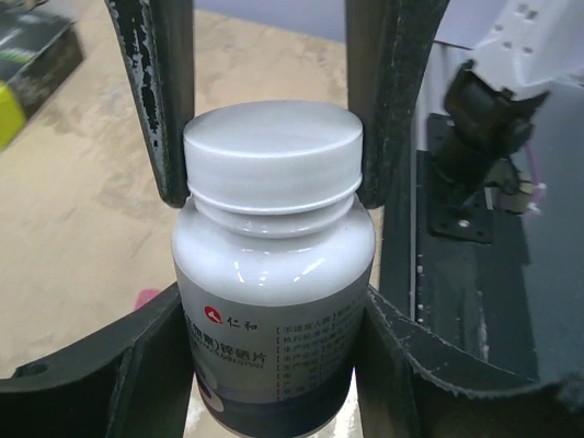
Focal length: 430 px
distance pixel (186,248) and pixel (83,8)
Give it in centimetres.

68.0 cm

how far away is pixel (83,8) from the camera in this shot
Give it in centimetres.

62.4 cm

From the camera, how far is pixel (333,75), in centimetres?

61.3 cm

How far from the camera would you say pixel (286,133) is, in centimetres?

8.4 cm

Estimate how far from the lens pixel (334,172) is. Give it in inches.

3.2 in

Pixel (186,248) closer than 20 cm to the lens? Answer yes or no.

yes

